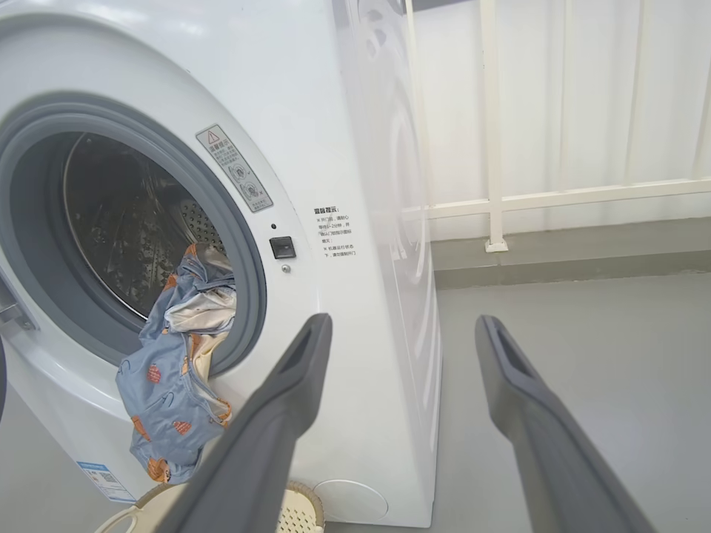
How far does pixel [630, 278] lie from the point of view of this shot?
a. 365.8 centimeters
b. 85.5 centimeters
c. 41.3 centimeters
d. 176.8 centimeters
b
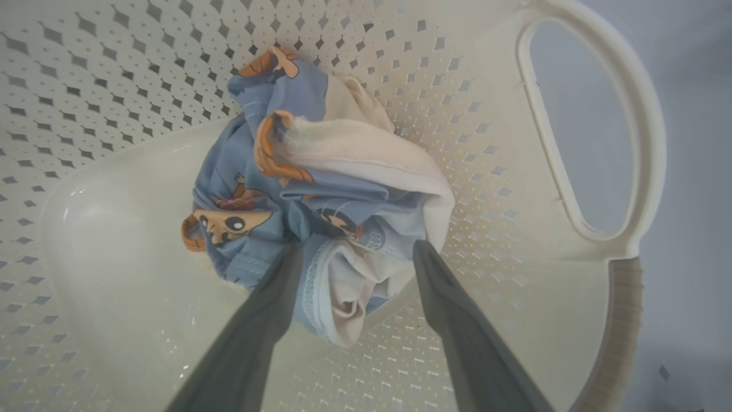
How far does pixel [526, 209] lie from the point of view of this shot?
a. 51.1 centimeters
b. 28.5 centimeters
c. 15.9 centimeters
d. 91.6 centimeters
c
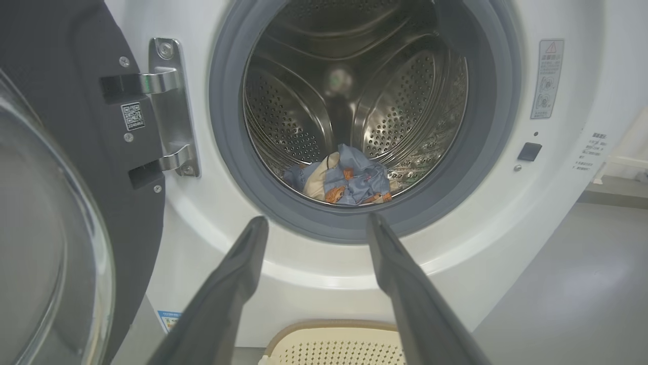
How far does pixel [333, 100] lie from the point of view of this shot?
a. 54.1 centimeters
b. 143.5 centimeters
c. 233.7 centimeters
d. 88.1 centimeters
a
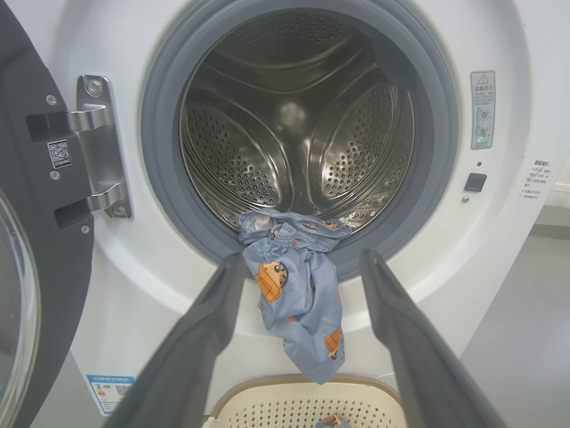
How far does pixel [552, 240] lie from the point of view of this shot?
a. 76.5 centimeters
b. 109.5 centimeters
b
